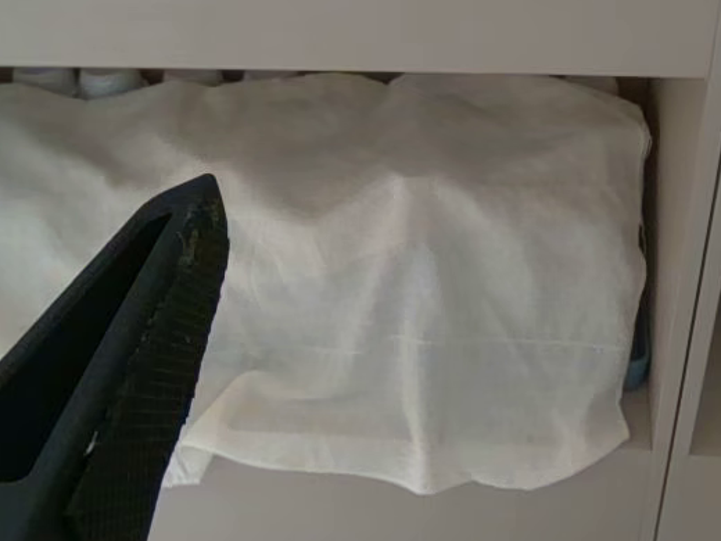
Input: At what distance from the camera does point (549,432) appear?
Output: About 82.8cm.
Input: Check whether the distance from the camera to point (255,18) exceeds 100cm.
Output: No.
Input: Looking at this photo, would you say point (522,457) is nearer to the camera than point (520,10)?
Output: No.
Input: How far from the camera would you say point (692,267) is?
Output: About 66.5cm.
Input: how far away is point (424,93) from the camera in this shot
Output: About 89.7cm.
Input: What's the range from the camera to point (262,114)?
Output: About 90.5cm.
